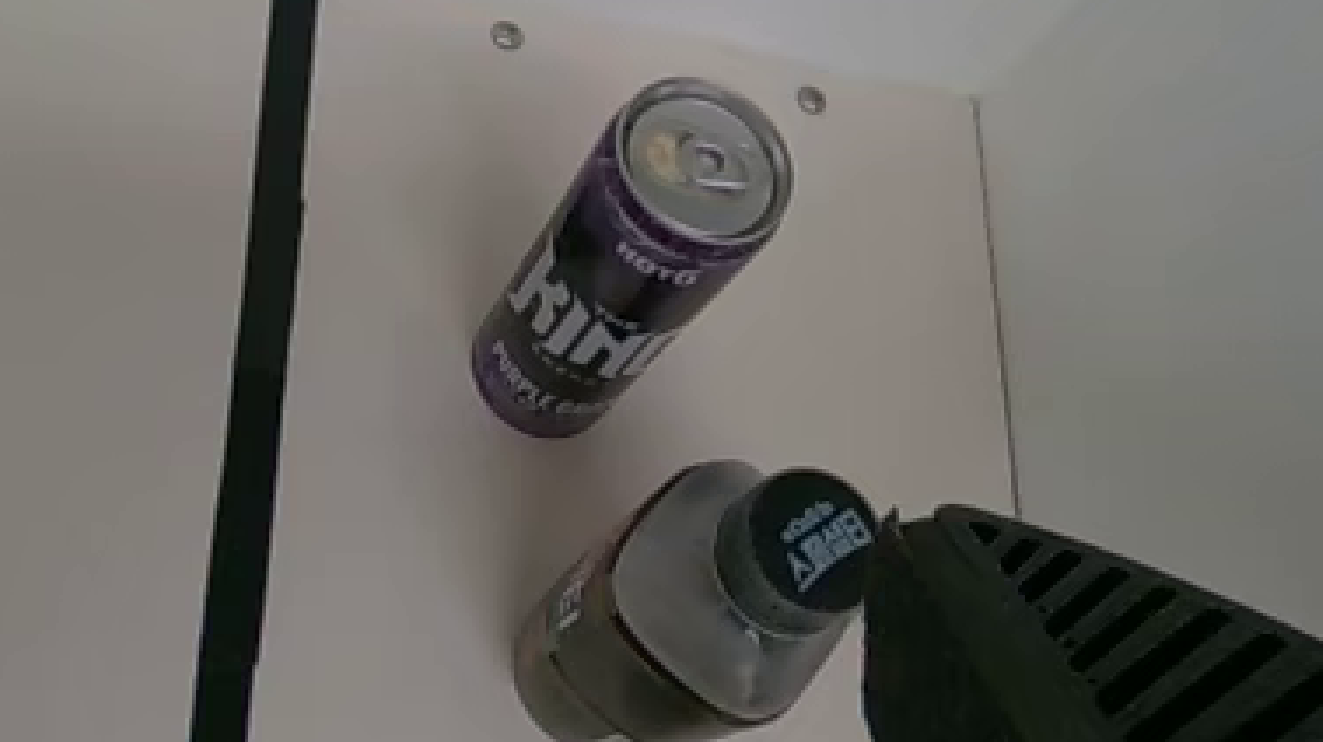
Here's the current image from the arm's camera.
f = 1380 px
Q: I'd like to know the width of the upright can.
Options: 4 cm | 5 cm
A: 5 cm
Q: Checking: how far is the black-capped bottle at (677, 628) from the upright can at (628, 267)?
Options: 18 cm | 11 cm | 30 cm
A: 11 cm
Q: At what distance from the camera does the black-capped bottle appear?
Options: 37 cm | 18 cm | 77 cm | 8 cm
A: 37 cm
